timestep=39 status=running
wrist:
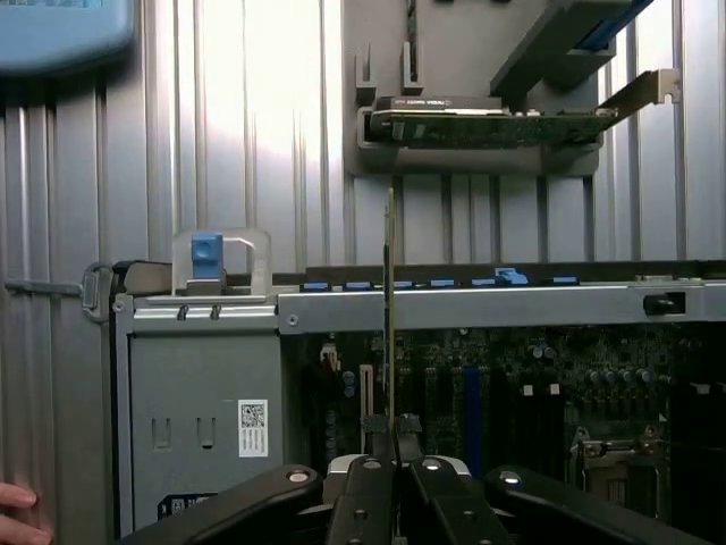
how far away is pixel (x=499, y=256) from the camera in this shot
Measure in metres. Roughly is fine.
0.37 m

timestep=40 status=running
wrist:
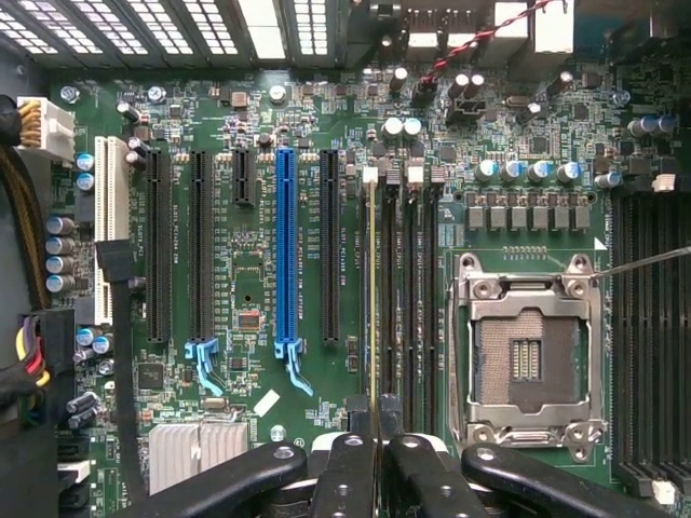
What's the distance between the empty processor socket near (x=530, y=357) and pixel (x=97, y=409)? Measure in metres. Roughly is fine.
0.21 m

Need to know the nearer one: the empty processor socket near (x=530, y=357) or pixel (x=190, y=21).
pixel (x=190, y=21)

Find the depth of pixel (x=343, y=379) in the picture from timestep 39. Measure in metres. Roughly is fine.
0.34 m

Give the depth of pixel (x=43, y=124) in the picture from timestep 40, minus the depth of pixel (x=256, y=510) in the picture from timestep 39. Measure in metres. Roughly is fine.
0.10 m

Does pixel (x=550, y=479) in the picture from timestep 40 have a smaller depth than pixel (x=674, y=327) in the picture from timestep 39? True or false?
true

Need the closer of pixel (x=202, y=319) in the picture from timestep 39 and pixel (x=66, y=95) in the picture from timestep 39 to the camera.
pixel (x=202, y=319) in the picture from timestep 39

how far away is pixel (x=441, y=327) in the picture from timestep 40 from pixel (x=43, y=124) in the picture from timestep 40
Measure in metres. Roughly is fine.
0.20 m

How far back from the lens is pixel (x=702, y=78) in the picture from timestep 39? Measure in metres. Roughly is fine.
0.37 m

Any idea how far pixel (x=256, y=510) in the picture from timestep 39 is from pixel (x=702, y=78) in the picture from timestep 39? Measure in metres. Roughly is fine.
0.47 m

